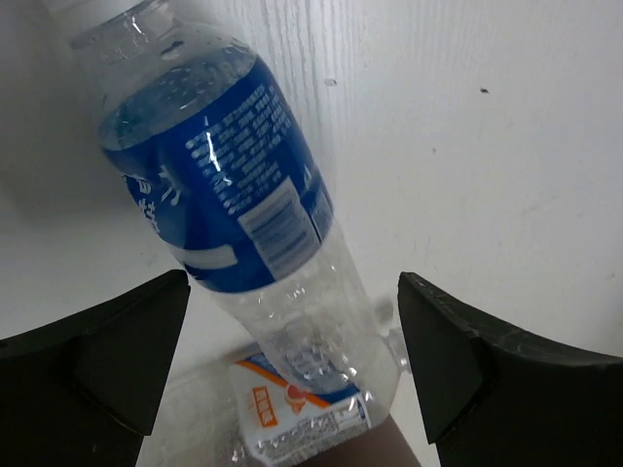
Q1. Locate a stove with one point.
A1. I can't see the stove here.

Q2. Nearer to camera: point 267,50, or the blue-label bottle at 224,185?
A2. the blue-label bottle at 224,185

